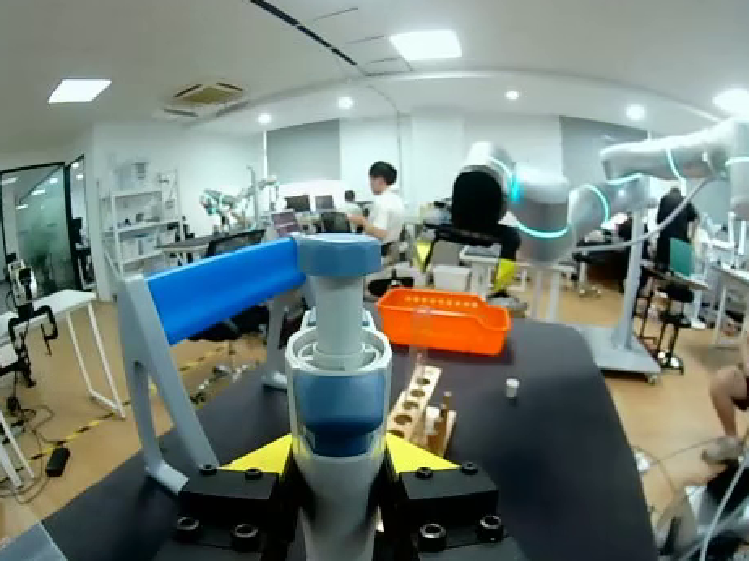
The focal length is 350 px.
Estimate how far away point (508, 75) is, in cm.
282.7
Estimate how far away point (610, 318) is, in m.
2.742
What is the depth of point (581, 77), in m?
2.424
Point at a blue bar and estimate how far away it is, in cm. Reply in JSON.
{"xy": [201, 292], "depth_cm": 33.5}
